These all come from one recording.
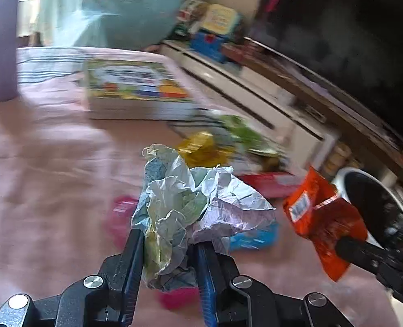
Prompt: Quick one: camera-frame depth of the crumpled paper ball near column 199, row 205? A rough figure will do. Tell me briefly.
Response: 107 mm from the camera.

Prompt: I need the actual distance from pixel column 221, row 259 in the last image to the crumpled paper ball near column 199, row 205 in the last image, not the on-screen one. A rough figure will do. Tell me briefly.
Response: 25 mm or so.

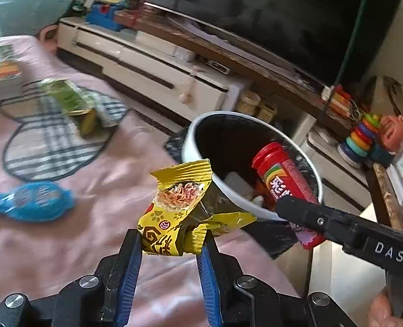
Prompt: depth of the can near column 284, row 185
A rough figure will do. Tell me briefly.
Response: Approximately 191 mm.

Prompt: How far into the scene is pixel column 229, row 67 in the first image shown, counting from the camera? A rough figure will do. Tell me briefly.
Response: About 1366 mm from the camera.

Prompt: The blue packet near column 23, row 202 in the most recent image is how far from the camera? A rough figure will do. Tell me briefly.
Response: Approximately 169 mm.

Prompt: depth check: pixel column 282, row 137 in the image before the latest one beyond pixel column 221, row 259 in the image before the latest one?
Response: Yes

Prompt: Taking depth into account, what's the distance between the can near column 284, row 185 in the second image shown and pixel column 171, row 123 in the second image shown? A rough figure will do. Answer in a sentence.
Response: It's about 1111 mm.

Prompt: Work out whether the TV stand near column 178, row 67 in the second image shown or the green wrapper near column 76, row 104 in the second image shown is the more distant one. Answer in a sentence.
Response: The TV stand is further away.

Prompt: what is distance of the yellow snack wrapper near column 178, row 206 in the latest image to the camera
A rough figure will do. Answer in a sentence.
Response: Its depth is about 121 mm.

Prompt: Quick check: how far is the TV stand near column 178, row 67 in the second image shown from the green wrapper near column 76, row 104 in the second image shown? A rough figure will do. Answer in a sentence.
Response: It comes to 915 mm.

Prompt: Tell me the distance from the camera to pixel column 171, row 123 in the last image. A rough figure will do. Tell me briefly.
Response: 1259 mm or so.

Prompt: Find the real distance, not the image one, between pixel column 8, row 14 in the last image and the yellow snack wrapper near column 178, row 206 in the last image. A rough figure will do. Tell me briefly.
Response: About 1563 mm apart.

